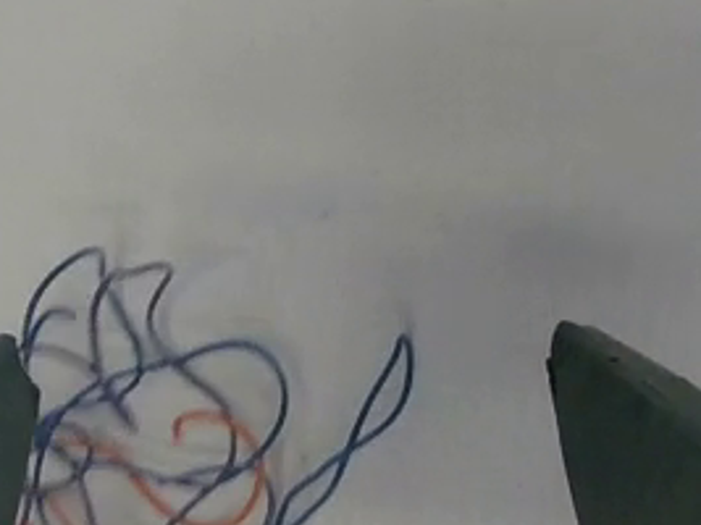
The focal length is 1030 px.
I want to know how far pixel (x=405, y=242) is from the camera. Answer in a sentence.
The camera is 27.3 centimeters from pixel (x=405, y=242).
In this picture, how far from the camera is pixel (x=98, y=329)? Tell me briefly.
Approximately 30.1 centimeters.
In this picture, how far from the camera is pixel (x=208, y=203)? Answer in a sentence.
Its depth is about 29.0 centimeters.
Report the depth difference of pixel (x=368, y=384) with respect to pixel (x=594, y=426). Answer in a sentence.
Pixel (x=368, y=384) is 14.4 centimeters farther back.
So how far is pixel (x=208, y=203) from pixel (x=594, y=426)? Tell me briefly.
Roughly 17.8 centimeters.
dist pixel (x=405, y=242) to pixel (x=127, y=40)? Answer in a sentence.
It's about 10.4 centimeters.
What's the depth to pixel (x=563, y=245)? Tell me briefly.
Looks like 26.1 centimeters.
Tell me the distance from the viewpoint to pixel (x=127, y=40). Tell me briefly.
Looks like 29.8 centimeters.
